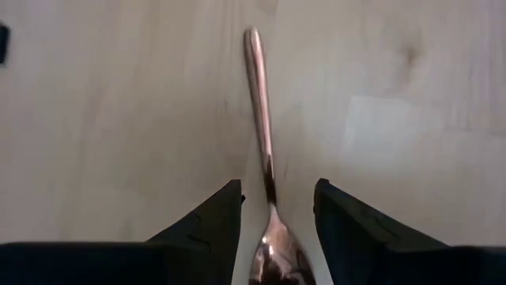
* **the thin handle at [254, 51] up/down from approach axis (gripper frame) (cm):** 5.4 up
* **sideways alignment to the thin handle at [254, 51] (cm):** 1.1 to the left
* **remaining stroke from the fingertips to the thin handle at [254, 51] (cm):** 5.3
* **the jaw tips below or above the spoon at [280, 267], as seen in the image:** above
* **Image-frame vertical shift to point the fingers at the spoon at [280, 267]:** down
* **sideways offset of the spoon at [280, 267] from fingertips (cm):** 0.3 to the right
